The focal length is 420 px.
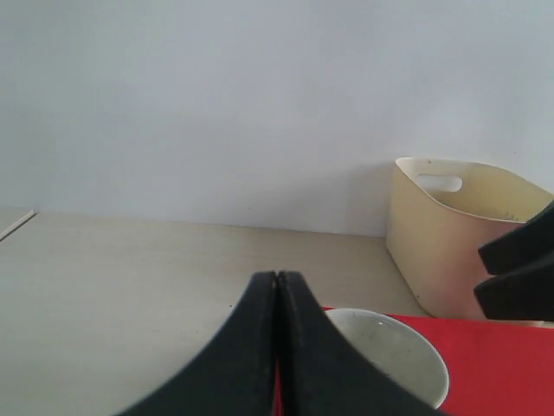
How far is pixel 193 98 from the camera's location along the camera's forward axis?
637 millimetres

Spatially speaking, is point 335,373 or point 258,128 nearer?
point 335,373

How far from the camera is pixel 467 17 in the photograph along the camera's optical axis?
0.592 meters

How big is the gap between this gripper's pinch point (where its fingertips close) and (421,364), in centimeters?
28.1

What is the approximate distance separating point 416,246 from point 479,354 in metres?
0.151

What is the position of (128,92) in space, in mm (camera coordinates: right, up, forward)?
(-217, 142, 633)

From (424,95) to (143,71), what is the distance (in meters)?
0.415

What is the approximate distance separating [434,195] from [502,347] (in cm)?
29.2

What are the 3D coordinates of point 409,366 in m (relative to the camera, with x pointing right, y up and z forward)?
(0.112, -0.148, 0.359)

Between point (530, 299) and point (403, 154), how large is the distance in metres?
0.445

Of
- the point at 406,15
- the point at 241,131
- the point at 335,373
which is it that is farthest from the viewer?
the point at 241,131

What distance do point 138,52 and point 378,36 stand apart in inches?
13.40

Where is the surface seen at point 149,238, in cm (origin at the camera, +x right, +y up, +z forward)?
(-19.1, -7.6, 64.8)

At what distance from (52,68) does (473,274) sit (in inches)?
24.50

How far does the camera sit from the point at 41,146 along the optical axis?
2.174ft

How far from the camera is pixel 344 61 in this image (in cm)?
61.7

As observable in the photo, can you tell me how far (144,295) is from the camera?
512mm

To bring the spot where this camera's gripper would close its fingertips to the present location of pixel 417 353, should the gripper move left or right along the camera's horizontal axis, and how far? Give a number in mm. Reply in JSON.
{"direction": "right", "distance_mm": 117}

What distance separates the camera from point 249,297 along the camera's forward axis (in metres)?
0.098

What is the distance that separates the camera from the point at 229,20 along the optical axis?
59.3 centimetres

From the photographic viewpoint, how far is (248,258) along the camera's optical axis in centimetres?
62.0

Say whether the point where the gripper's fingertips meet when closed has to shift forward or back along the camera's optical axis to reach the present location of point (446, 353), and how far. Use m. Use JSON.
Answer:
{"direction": "forward", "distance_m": 0.323}

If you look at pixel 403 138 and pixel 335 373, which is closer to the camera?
pixel 335 373

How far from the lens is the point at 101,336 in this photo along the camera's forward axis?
443mm

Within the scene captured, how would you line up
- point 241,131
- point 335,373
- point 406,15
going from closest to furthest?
1. point 335,373
2. point 406,15
3. point 241,131

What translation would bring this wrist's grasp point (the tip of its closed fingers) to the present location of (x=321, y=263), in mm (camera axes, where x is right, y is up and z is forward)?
(67, -78, 511)
